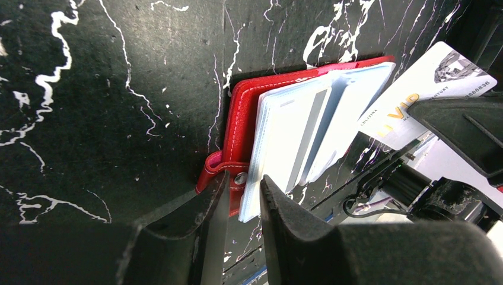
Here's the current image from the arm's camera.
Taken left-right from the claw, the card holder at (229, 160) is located 0.7 centimeters to the left.
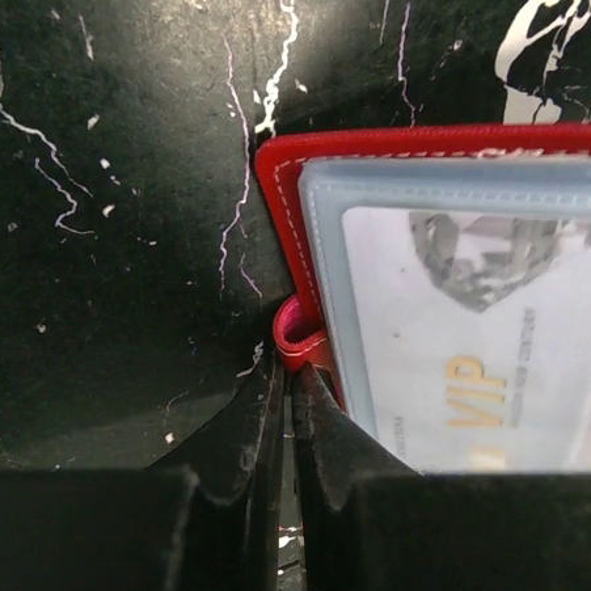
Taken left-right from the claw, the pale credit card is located 4.5 centimeters to the right.
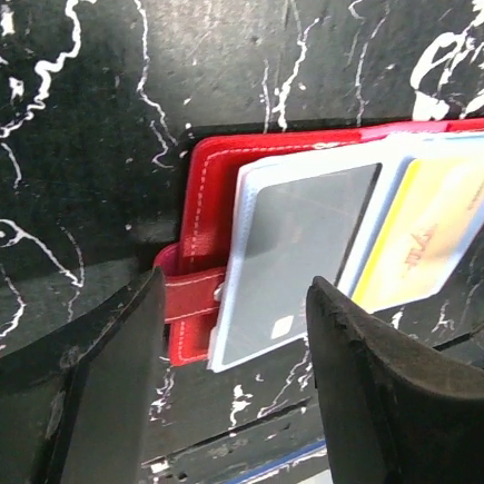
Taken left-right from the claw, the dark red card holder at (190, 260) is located 1.4 centimeters to the left.
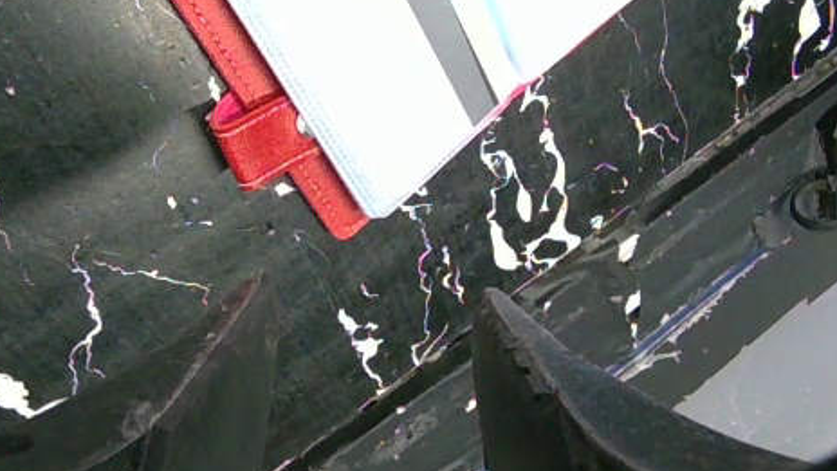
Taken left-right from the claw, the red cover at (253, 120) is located 3.3 centimeters to the left.
